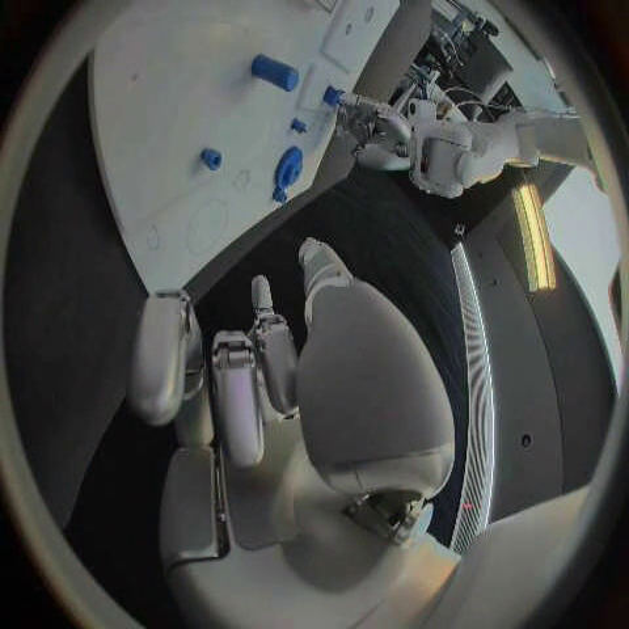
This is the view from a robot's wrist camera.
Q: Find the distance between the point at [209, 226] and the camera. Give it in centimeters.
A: 18.5 cm
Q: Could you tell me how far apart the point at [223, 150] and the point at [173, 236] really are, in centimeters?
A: 8.5 cm
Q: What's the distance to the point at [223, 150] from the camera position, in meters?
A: 0.129 m
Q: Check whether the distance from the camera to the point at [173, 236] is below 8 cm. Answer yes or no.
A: no
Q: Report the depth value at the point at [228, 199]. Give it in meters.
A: 0.188 m
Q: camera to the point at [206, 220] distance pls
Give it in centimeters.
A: 17.5 cm
